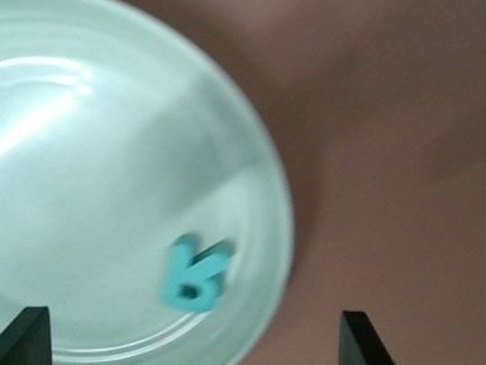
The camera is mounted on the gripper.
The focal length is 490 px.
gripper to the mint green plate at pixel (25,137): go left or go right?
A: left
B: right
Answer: A
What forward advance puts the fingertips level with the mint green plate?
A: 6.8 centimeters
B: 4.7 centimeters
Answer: B
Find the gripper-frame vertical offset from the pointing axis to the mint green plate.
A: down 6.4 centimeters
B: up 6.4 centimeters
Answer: B
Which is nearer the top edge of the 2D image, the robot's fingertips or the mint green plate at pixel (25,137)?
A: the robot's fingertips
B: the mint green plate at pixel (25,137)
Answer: B
